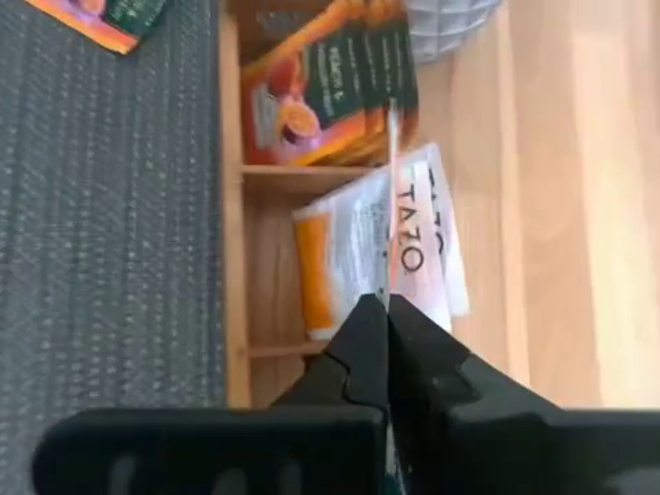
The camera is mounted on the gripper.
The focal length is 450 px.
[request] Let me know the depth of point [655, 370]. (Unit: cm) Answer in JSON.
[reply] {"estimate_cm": 27.8}
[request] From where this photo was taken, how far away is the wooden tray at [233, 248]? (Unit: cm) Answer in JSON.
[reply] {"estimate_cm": 18.9}
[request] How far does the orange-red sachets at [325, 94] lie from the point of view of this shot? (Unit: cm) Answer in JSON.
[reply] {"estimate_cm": 19.5}
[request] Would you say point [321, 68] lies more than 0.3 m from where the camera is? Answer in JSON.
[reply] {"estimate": false}
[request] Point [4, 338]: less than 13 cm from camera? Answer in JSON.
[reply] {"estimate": false}
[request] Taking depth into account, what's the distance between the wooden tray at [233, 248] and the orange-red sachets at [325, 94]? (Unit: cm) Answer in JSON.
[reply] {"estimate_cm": 7.8}
